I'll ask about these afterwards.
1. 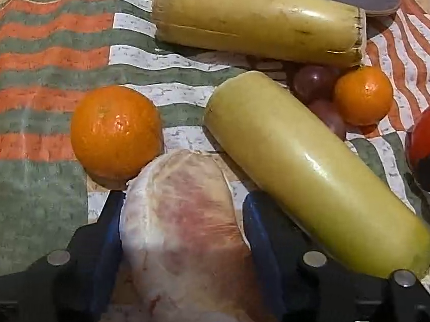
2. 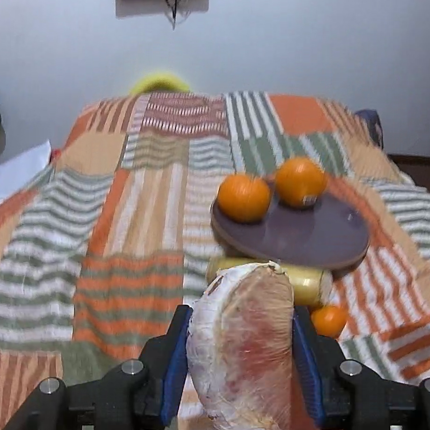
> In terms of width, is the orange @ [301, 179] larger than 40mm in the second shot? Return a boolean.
True
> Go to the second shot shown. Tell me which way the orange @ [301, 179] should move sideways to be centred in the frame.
Left.
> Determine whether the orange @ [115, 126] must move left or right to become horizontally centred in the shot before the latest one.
Right.
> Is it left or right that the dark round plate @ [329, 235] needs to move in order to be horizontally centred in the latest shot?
Left.
